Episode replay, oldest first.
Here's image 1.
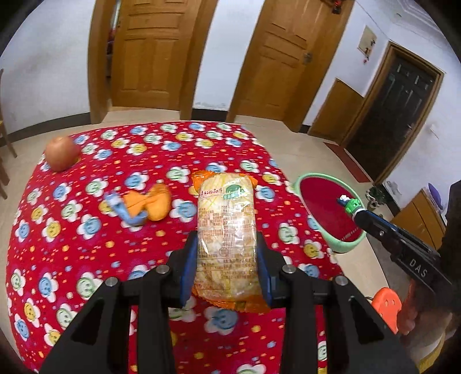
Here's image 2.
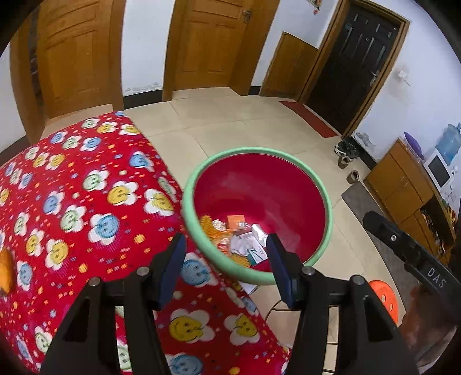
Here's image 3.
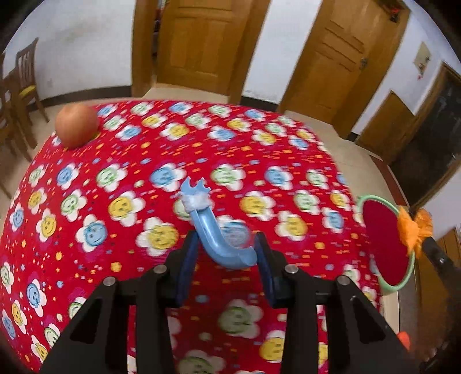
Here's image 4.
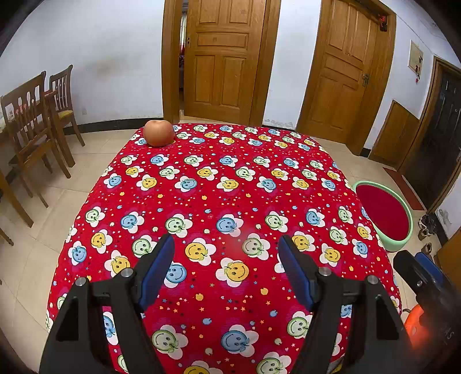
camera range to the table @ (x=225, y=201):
280 millimeters
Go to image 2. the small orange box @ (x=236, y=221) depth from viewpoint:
451 millimeters
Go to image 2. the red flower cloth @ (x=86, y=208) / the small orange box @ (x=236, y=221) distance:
353 millimeters
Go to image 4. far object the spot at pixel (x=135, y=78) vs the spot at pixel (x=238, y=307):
the spot at pixel (x=135, y=78)
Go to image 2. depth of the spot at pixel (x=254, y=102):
1742 millimeters
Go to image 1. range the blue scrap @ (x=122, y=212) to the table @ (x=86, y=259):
85 millimeters
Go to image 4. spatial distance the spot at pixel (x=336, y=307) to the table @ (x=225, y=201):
240 millimeters
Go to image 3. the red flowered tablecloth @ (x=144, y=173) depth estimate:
192 millimeters
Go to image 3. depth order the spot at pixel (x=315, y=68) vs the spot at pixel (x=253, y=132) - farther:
the spot at pixel (x=315, y=68)
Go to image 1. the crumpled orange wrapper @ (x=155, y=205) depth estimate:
217 millimeters
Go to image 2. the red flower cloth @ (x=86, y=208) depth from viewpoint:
157 millimeters
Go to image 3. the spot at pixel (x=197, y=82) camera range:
1461 millimeters
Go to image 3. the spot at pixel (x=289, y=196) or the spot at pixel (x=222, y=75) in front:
the spot at pixel (x=289, y=196)
